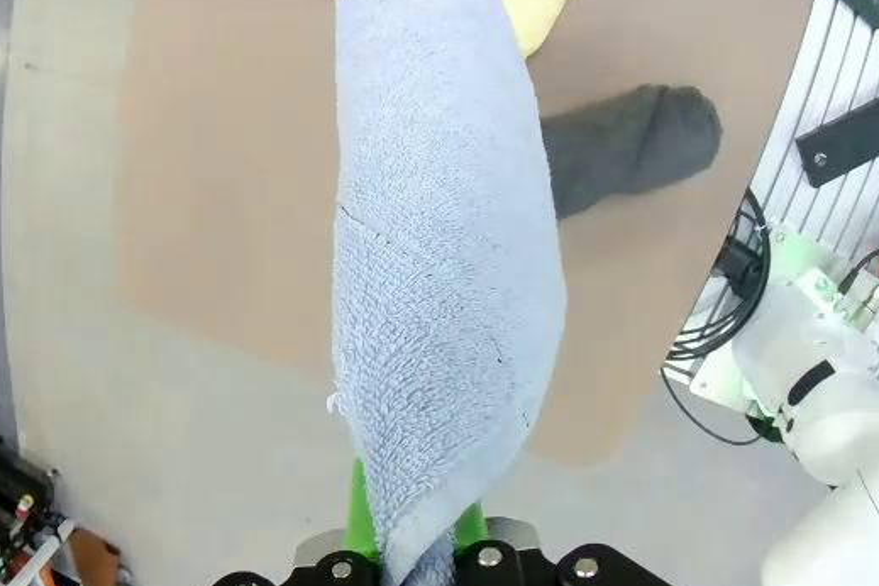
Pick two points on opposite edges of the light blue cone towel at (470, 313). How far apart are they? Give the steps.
Real size ≈ 5.6 cm
Endpoints: (332, 311), (562, 315)
Size in the image = √((562 - 332)² + (315 - 311)²) = 230 px
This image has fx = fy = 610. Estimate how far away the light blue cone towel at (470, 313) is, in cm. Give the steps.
Depth = focal length · real size / size in the image = 610 · 5.6 / 230 = 14.9 cm
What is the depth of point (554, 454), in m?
0.627
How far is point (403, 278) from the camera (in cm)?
13.7
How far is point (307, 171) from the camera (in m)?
0.562
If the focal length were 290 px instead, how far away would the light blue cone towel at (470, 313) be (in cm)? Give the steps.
Depth = focal length · real size / size in the image = 290 · 5.6 / 230 = 7.1 cm
